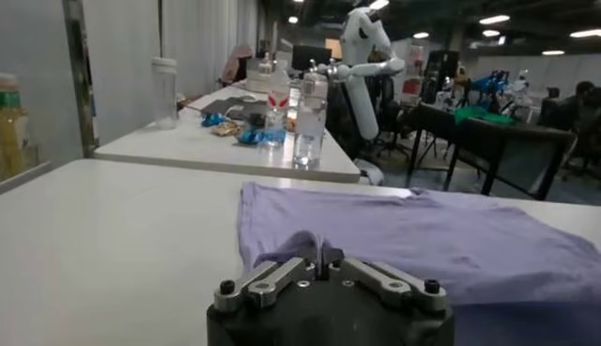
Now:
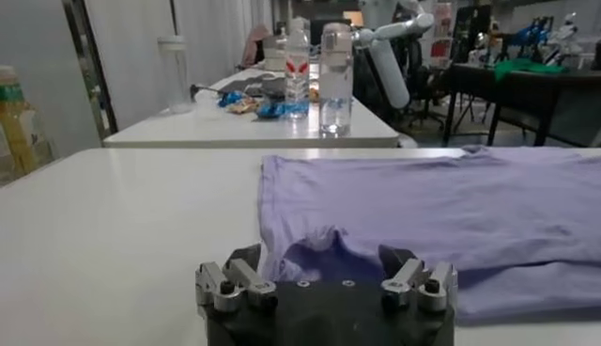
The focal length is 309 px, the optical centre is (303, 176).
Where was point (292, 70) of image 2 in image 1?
[273, 104]
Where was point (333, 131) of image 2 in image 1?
[305, 163]
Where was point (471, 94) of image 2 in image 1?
[434, 134]
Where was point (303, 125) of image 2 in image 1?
[279, 154]
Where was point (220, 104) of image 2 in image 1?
[203, 124]
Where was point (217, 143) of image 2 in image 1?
[200, 164]
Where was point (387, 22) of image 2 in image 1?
[363, 59]
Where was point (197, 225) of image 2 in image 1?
[185, 238]
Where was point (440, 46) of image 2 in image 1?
[412, 84]
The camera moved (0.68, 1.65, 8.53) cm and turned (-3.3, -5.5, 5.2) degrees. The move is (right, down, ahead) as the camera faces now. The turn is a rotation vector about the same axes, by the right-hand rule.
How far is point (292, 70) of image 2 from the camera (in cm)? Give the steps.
Match in image 1: (273, 104)
Lens distortion: small
Without the rotation = (273, 104) rotated by (3.3, 5.5, -5.2) degrees = (295, 87)
Disparity in y = 87 - 70 = 17 px
Pixels from centre = 87 - 176 = -89 px
Depth = (focal length * move down - pixels from centre * move ahead) / disparity = (309 * 1.65 - (-89) * 8.53) / 17 = (509.85 - (-759.17)) / 17 = 1269.02 / 17 = 74.6 cm
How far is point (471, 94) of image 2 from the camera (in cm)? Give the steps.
Match in image 1: (434, 134)
Lens distortion: small
Without the rotation = (434, 134) rotated by (3.3, 5.5, -5.2) degrees = (467, 99)
Disparity in y = 99 - 94 = 5 px, too small to triangulate
Depth ~ 247.4 cm
